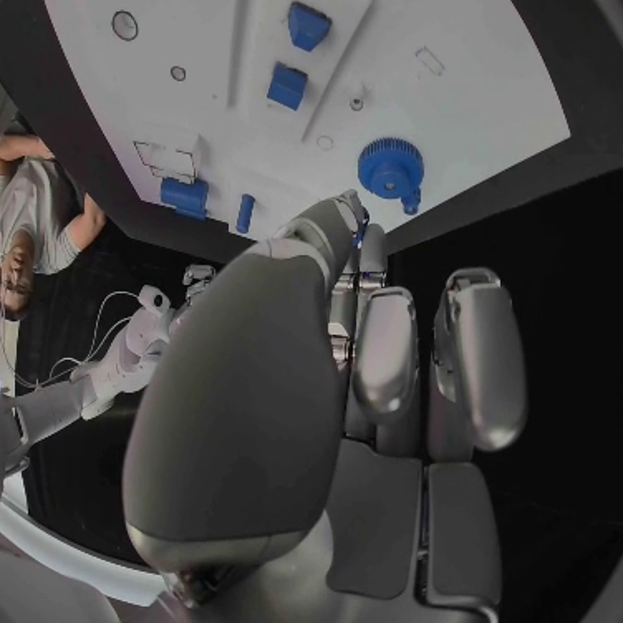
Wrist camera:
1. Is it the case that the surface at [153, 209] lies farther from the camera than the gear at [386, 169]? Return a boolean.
True
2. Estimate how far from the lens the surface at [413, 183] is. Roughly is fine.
0.18 m.
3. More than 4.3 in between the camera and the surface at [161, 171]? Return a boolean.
True
